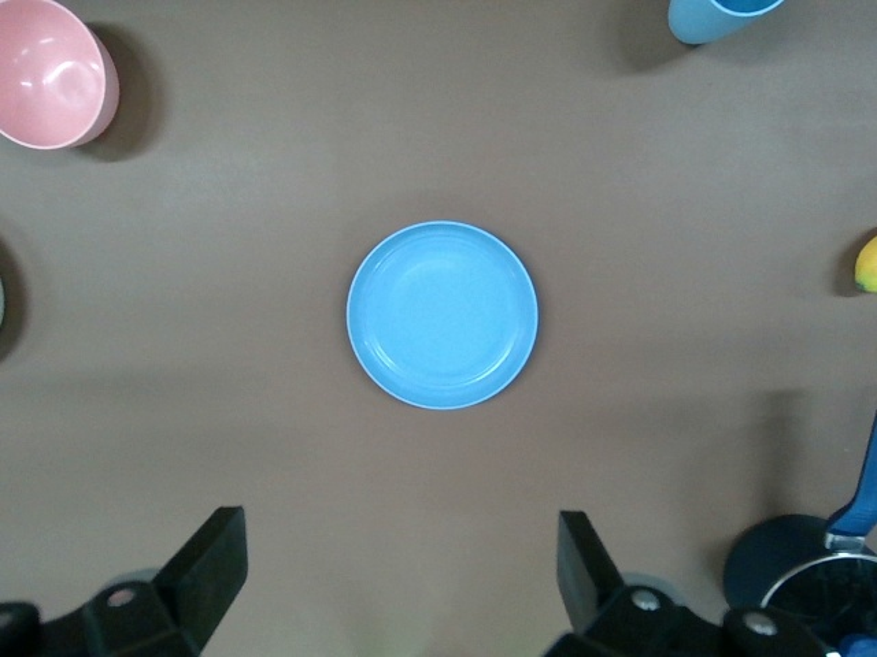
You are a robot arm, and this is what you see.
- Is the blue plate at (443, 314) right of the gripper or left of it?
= right
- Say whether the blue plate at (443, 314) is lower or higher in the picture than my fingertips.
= higher
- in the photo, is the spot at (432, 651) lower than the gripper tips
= yes
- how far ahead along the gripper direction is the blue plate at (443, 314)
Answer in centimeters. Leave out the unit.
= 41.7
